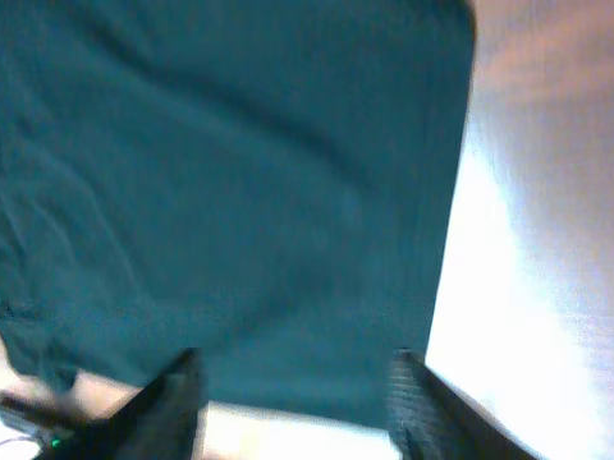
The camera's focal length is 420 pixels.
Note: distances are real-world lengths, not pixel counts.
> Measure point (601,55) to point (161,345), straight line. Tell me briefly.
The distance separating point (601,55) and point (161,345) is roughly 400 millimeters.
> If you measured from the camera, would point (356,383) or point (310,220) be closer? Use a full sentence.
The nearer to the camera, of point (356,383) and point (310,220), is point (310,220).
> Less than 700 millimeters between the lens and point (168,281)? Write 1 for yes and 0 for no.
1
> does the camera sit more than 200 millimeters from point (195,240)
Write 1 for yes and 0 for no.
1
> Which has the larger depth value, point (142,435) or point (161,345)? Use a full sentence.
As for point (142,435) and point (161,345), the farther away is point (161,345).
